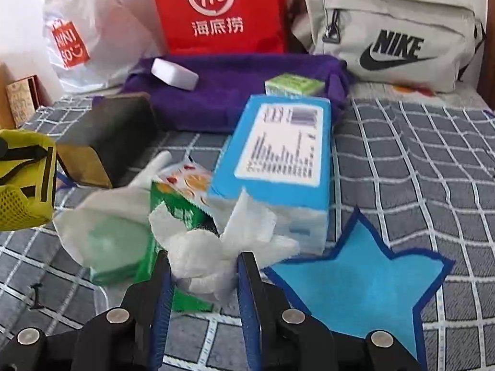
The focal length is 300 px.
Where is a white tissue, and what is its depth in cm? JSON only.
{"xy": [203, 260], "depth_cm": 11.8}
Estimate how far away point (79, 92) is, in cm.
59.7
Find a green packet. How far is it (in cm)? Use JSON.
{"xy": [179, 203], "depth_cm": 25.7}
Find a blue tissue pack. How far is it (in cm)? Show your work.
Pixel: (277, 151)
Edge pixels: (227, 145), (329, 155)
Apparent size = √((329 - 227)² + (155 - 145)²) = 102 px
Real size ≈ 8.7 cm
Distance = focal length × real size / apparent size = 300 × 8.7 / 102 = 25.6 cm
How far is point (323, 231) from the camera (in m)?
0.20
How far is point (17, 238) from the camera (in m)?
0.29
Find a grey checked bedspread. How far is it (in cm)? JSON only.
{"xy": [451, 181], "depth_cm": 23.5}
